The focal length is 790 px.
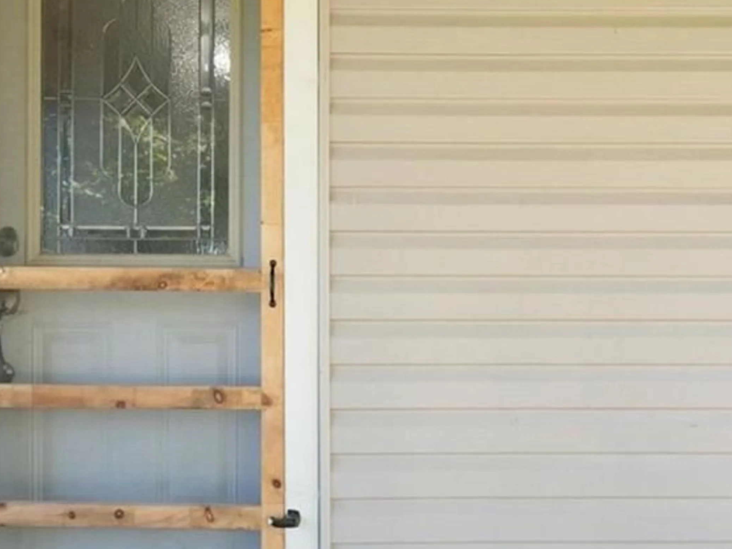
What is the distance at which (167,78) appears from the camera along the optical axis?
202 cm

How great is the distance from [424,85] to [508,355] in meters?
0.71

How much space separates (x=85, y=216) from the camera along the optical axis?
2.00 m

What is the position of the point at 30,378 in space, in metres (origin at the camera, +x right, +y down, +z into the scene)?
(-0.88, 0.27, 1.99)

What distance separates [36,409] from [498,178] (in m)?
1.31

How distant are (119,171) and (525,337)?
1125mm

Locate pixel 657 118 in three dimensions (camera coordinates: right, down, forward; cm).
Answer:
(72, -39, 206)

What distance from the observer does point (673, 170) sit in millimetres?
2060

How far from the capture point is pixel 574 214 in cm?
203

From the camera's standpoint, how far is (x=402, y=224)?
6.52 ft

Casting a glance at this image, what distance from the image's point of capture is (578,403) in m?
2.04

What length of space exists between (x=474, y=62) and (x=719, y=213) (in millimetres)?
723

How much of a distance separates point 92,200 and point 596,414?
1.40 meters

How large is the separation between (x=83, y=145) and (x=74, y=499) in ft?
3.05

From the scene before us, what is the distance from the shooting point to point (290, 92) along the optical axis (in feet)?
6.41

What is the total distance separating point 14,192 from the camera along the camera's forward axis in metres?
1.98

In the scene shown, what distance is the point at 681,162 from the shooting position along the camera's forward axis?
2.06 metres

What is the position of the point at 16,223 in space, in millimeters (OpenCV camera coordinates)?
(-912, -134, 1975)
